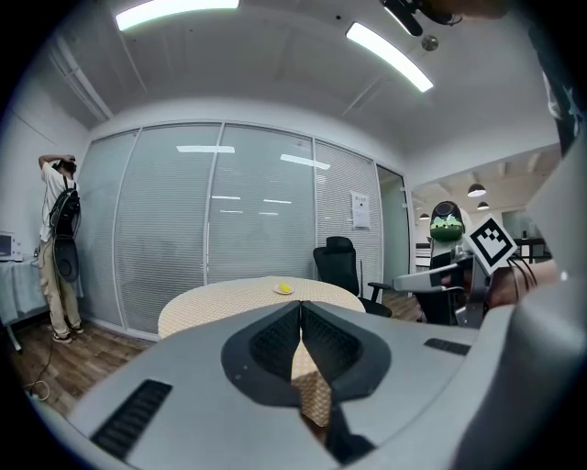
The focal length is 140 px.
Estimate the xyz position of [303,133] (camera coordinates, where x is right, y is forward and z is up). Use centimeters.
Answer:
(10.9, 148.2, 124.5)

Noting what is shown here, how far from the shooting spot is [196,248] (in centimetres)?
108.1

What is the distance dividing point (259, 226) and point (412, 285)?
48.77 inches

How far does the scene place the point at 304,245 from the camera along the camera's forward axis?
1.413 meters

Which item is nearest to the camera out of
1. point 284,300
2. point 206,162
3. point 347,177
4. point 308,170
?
point 284,300

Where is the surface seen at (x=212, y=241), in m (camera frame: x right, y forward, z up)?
(-0.734, 1.136, -0.064)

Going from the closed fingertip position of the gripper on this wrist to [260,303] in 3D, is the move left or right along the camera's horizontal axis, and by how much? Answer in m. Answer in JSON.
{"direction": "left", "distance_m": 0.178}

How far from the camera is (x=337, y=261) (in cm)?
135.5

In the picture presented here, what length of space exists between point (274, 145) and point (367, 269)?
1892 millimetres

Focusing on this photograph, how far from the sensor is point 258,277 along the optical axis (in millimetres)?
1126

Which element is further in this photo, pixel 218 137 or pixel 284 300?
pixel 218 137

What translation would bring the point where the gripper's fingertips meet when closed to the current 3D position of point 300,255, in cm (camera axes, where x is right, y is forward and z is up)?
(5.4, 128.4, -16.0)

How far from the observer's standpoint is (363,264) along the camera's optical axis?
1.654m

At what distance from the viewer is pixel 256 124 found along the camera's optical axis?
129.8cm

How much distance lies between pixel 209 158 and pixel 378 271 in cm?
246.4

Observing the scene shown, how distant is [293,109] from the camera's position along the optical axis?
4.892 ft

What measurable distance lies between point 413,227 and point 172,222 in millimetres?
3433

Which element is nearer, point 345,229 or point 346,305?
point 346,305

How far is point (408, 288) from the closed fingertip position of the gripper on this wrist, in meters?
0.174

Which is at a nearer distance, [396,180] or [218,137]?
[218,137]

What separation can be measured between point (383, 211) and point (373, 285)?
140.7 cm

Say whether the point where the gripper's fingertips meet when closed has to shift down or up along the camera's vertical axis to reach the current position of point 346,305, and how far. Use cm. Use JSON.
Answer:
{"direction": "down", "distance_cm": 27.9}

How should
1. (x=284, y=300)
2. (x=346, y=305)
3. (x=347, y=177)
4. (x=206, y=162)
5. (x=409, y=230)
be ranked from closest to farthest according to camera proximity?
(x=346, y=305)
(x=284, y=300)
(x=206, y=162)
(x=347, y=177)
(x=409, y=230)

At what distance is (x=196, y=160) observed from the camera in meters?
1.108

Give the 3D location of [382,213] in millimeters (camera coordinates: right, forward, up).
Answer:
(1435, 2012, 345)

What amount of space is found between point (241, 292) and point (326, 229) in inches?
42.23

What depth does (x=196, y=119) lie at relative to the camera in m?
1.084
